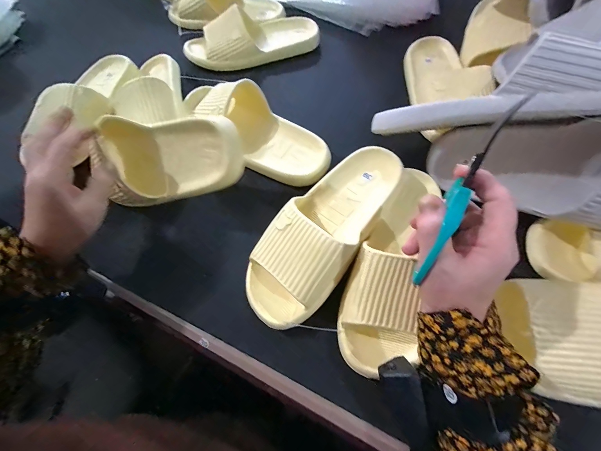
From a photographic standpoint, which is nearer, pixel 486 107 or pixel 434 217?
pixel 434 217

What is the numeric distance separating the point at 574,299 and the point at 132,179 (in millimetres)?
538

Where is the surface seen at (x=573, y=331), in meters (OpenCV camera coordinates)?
(0.240, 0.093, 0.237)

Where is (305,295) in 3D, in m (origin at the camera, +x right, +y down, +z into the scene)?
(0.005, 0.070, 0.267)

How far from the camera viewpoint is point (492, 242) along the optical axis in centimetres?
19.3

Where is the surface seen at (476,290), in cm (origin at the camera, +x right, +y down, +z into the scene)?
(12.9, 4.8, 19.8)

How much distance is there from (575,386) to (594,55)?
0.284 meters

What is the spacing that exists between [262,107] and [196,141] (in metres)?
0.146

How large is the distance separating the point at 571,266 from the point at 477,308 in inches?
7.63

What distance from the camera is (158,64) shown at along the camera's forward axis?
477 millimetres

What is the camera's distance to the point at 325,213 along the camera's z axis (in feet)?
1.079

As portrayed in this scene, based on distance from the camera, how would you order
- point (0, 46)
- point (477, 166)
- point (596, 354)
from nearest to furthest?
point (477, 166)
point (596, 354)
point (0, 46)

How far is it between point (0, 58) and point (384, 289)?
99.3 centimetres

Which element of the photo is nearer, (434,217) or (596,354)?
(434,217)

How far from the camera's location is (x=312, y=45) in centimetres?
52.0

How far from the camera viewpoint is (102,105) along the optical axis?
0.404m

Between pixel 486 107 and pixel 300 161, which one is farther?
pixel 300 161

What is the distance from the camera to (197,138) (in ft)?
0.966

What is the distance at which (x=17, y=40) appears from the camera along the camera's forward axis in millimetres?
628

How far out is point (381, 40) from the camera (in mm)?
552

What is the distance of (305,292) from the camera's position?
0.267 m

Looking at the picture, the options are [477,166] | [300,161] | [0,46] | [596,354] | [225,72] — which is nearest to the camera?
[477,166]

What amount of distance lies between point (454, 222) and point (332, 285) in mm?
142
